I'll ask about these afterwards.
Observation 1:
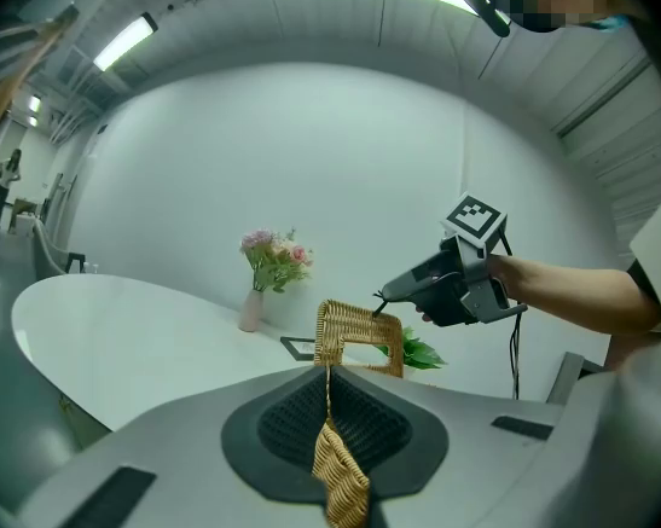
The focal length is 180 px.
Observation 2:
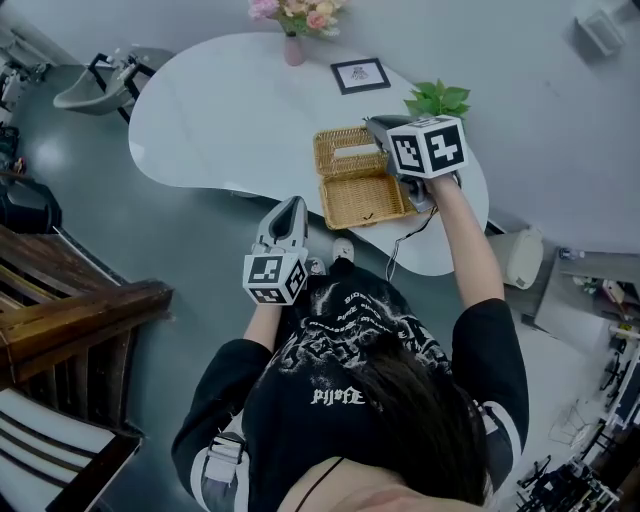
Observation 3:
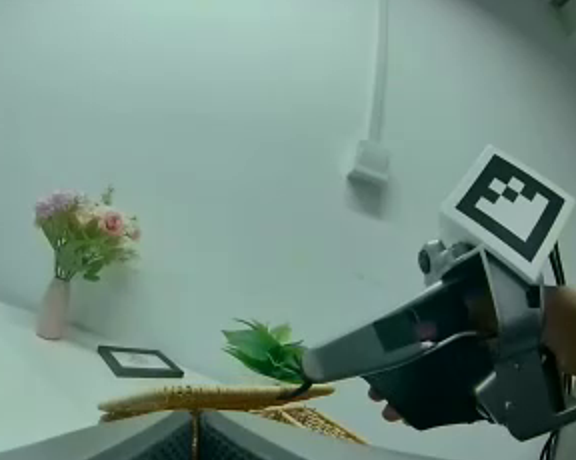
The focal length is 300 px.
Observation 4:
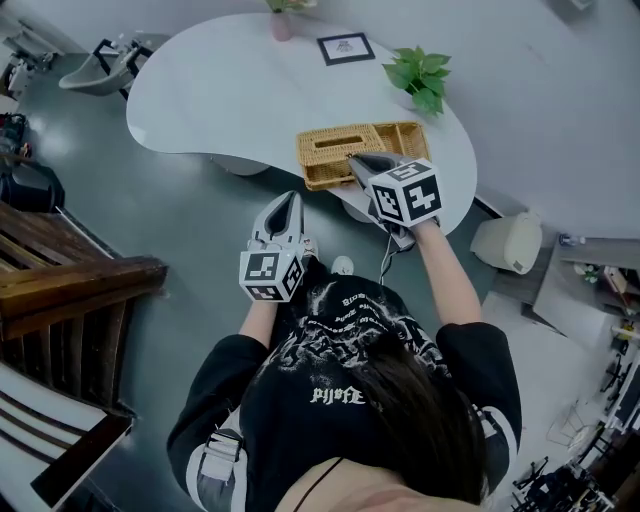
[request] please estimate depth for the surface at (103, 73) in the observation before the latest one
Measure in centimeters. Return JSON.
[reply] {"estimate_cm": 70.5}
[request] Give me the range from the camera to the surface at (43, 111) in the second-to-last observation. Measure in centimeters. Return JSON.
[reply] {"estimate_cm": 65.2}
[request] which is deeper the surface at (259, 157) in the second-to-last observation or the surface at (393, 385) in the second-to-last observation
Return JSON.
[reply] {"estimate": "surface at (259, 157) in the second-to-last observation"}
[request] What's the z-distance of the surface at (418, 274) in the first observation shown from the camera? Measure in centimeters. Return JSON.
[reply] {"estimate_cm": 22.8}
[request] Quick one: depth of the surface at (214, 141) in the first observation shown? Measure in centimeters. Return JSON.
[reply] {"estimate_cm": 76.7}
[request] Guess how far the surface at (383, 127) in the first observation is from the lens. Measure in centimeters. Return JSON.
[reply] {"estimate_cm": 72.3}
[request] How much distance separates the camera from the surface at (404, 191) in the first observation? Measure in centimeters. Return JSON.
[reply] {"estimate_cm": 67.7}
